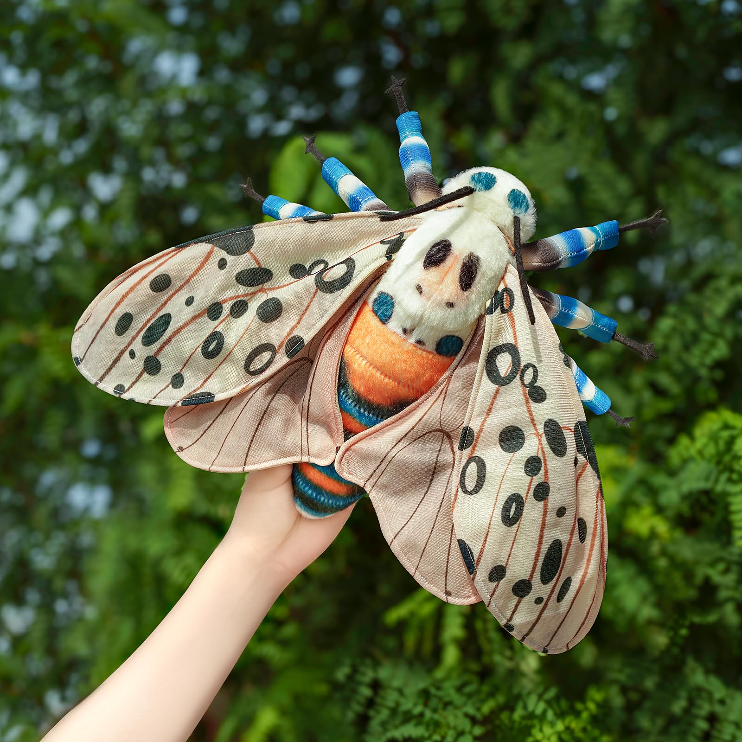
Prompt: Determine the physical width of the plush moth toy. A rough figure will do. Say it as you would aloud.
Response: thirty-five centimetres

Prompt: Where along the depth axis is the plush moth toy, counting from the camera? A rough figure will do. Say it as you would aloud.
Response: sixty-one centimetres

